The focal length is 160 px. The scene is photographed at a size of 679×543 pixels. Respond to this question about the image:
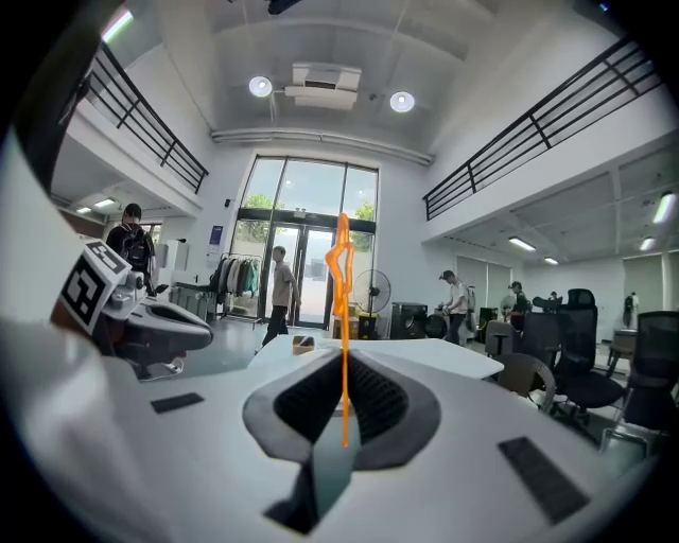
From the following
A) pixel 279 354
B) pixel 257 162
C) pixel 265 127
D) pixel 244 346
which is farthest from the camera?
pixel 257 162

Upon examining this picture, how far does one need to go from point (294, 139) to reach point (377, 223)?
3.320 m

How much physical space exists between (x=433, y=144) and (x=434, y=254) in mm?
3271

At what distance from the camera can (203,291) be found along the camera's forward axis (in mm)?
2728

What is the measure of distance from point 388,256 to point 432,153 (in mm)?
3439

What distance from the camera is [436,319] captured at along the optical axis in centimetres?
281.5

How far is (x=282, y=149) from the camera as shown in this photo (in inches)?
145.09

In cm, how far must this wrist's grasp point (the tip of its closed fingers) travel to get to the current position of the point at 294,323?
396.2

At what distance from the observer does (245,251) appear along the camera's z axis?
11.983ft

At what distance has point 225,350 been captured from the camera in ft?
6.491

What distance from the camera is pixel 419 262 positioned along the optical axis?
3.998 m

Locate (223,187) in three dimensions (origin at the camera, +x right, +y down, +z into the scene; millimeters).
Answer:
(-3188, -2167, 3350)

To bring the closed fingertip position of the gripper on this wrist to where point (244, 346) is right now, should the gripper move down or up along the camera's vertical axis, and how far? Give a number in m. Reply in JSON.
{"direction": "down", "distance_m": 1.221}

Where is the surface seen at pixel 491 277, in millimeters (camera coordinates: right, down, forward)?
(5156, 270, 4485)

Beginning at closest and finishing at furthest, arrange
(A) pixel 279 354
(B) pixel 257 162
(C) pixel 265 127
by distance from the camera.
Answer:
(A) pixel 279 354, (C) pixel 265 127, (B) pixel 257 162

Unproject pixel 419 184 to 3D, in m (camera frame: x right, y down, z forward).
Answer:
(2.233, -2.568, 4.229)

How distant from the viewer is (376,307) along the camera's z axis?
291.7 cm

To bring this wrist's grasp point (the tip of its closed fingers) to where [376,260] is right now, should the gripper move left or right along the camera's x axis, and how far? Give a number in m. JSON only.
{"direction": "right", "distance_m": 0.759}

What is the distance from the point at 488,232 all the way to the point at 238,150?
7.133 meters

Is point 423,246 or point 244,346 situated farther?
point 423,246

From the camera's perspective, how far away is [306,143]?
382.6cm

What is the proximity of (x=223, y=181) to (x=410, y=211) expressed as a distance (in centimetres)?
512.1

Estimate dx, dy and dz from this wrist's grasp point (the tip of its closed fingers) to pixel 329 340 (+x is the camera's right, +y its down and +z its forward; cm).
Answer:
(-9.5, 41.8, 90.0)

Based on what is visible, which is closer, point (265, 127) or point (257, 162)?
point (265, 127)

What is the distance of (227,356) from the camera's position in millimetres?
1819

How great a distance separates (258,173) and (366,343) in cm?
505.0
